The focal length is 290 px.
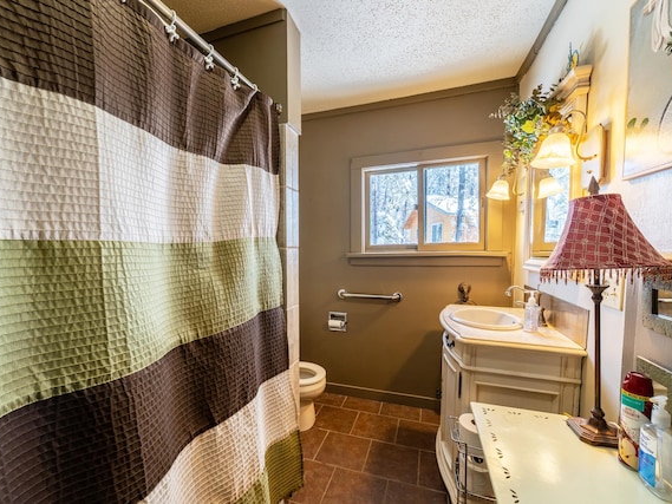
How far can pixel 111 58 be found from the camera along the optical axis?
0.60 metres

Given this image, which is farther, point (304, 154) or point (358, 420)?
point (304, 154)

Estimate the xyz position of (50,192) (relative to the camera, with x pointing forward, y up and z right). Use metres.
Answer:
(0.50, 0.11, -0.52)

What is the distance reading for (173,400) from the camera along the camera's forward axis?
0.75 metres

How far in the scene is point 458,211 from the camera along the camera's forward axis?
215 cm

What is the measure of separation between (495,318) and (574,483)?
113 centimetres

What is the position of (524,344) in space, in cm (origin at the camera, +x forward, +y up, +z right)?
(122, -38, 77)

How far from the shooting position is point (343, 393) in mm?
2372

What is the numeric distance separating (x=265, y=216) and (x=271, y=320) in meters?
0.43

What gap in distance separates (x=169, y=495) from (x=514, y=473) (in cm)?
84

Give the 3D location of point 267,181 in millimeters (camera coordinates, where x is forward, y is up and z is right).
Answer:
(1167, 292, -284)

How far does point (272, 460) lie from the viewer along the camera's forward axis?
45.7 inches

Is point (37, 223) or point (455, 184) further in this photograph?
point (455, 184)

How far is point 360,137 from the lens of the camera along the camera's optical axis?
2293 mm

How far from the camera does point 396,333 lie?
2.23m

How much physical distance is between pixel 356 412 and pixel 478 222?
1650 millimetres

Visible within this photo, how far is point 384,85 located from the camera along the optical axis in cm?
203

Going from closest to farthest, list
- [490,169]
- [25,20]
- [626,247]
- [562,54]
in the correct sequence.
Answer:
[25,20] → [626,247] → [562,54] → [490,169]

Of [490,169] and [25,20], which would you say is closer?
[25,20]

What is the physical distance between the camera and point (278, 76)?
1350 millimetres

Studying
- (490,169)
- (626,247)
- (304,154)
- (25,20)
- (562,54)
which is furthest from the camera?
(304,154)

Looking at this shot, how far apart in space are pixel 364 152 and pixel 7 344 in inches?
86.7

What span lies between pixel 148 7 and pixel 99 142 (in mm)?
406
